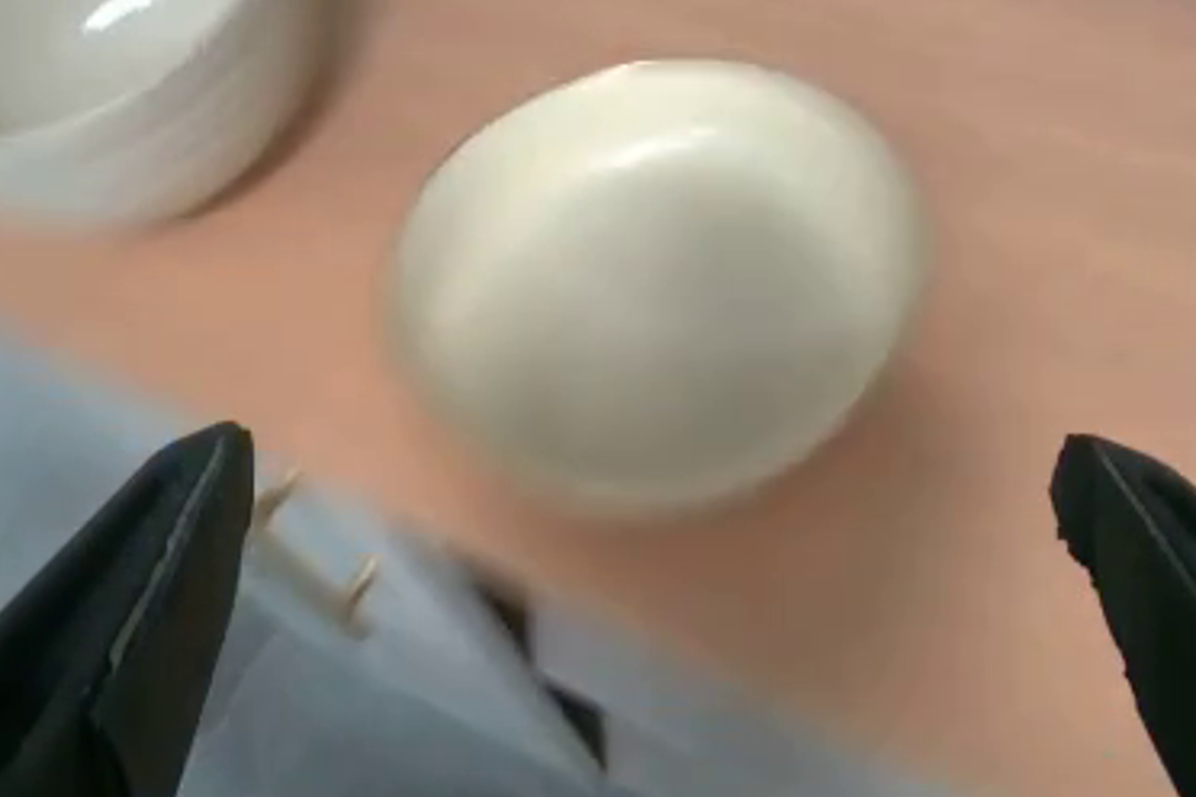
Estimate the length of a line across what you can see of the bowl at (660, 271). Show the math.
Real size ≈ 13.7 cm
Endpoints: (495, 460), (819, 90)
Size in pixels = √((819 − 495)² + (460 − 90)²) = 492 px
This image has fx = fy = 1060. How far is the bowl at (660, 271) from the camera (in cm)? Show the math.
Distance = focal length × real size ÷ size in pixels = 1060 × 13.7 ÷ 492 = 29.5 cm
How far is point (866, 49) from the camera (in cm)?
33.1
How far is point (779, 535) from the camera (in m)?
0.249
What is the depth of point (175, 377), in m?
0.299
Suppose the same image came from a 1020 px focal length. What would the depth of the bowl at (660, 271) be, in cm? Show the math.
Distance = focal length × real size ÷ size in pixels = 1020 × 13.7 ÷ 492 = 28.4 cm
